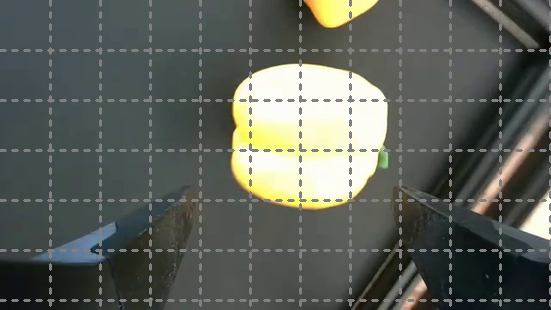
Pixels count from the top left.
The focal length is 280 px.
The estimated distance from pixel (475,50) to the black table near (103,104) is 269 mm.
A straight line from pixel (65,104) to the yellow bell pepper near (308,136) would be 163 mm long.
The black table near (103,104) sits 181 mm from the camera.
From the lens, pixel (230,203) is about 212 mm away.
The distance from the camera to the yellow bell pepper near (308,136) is 118 mm.
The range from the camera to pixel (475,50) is 208 mm.
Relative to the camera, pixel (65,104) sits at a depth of 178 mm.
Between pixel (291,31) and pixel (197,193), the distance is 132 mm.
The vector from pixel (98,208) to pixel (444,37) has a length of 280 mm.
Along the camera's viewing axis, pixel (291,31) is 186 mm out.
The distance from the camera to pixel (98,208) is 198 mm.
